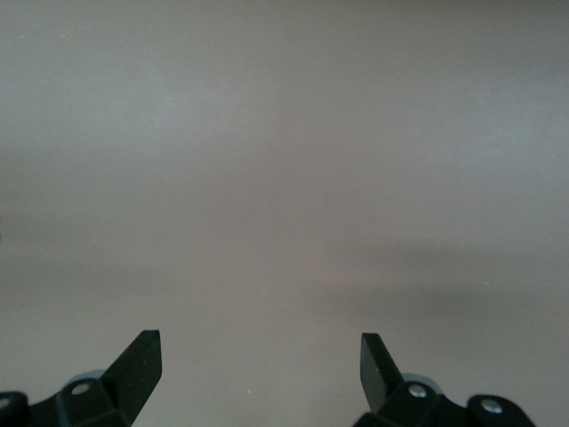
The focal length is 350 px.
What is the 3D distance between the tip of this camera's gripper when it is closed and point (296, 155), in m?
0.388

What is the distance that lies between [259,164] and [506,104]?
37.7 cm

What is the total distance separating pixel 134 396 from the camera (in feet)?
0.408

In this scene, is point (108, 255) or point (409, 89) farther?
point (108, 255)

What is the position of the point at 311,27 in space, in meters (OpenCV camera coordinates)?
(0.036, -0.271, 0.493)

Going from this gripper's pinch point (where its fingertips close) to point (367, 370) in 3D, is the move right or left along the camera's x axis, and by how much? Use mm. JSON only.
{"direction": "right", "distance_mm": 43}

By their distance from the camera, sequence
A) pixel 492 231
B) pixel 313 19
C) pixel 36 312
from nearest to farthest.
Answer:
1. pixel 313 19
2. pixel 492 231
3. pixel 36 312

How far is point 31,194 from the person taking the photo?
0.540 meters

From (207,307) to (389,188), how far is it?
347mm

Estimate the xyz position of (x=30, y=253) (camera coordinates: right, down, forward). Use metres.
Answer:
(-0.417, 0.064, 0.555)

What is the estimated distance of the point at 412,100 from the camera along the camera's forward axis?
505 mm

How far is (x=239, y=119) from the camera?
51.5 cm

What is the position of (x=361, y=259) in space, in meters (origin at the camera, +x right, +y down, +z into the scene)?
(0.118, 0.070, 0.543)

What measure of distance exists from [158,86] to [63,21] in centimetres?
16.6

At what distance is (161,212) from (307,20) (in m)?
0.360

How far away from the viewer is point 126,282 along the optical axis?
559mm

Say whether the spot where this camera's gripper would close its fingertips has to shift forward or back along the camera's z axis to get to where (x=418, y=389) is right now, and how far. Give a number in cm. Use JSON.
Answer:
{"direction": "back", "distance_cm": 6.1}

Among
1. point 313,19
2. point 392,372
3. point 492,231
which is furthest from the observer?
point 492,231

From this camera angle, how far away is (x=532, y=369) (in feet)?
1.849

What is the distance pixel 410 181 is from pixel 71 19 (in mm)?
557

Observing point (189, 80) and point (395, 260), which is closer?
point (189, 80)

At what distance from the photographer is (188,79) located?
50.8 cm

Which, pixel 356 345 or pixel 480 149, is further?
pixel 356 345

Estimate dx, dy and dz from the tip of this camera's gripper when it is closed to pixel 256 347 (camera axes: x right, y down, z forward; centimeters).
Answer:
(-4.0, 16.0, 40.7)

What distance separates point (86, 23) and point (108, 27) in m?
0.032

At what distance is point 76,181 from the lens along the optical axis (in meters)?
0.536

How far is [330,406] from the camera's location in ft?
1.915
